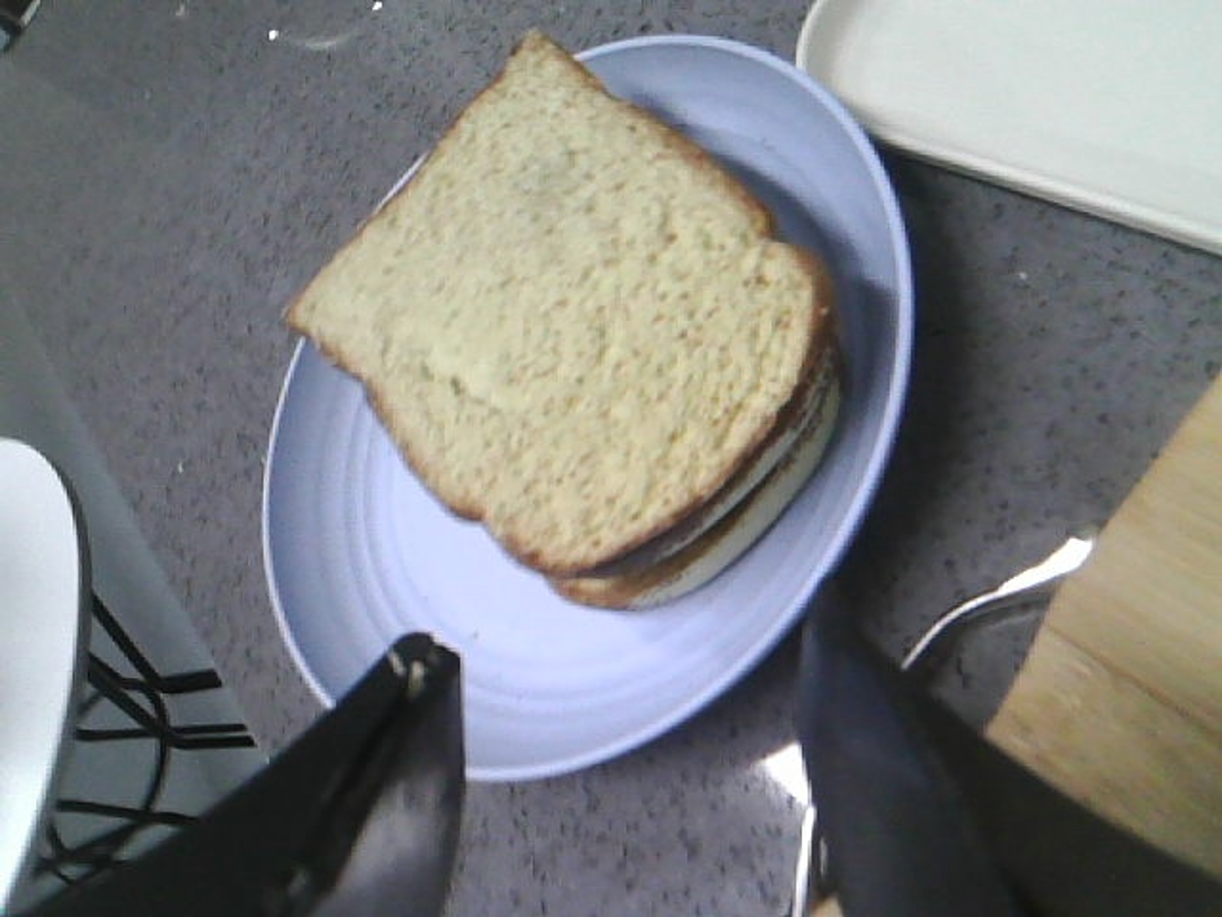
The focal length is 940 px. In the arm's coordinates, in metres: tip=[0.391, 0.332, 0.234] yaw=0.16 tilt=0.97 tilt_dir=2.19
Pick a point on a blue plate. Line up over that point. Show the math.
Blue plate: at (512, 660)
Going straight down, the gripper lands at: (923, 787)
Offset right in the picture: about -0.110 m
Offset up in the picture: about 0.042 m
Picture right, in the arm's axes = (cos(yaw), sin(yaw)) = (cos(0.16), sin(0.16)) = (0.987, 0.159)
Picture up, in the arm's axes = (-sin(yaw), cos(yaw)) = (-0.159, 0.987)
Move = offset right * picture right + offset up * picture up = -0.110 * (0.987, 0.159) + 0.042 * (-0.159, 0.987) = (-0.115, 0.024) m
Goal = tip + move = (0.391, 0.332) + (-0.115, 0.024) = (0.276, 0.356) m
Length of the move = sqrt((-0.115)^2 + 0.024^2) = 0.117 m
Lined up before the move (within 0.02 m)? 0.117 >= 0.02, so no
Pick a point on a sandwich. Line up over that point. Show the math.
Sandwich: at (575, 316)
Going straight down, the gripper lands at: (923, 787)
Offset right in the picture: about -0.048 m
Offset up in the picture: about 0.106 m
Picture right, in the arm's axes = (cos(yaw), sin(yaw)) = (cos(0.16), sin(0.16)) = (0.987, 0.159)
Picture up, in the arm's axes = (-sin(yaw), cos(yaw)) = (-0.159, 0.987)
Move = offset right * picture right + offset up * picture up = -0.048 * (0.987, 0.159) + 0.106 * (-0.159, 0.987) = (-0.064, 0.097) m
Goal = tip + move = (0.391, 0.332) + (-0.064, 0.097) = (0.327, 0.429) m
Length of the move = sqrt((-0.064)^2 + 0.097^2) = 0.116 m
Lined up before the move (within 0.02 m)? 0.116 >= 0.02, so no
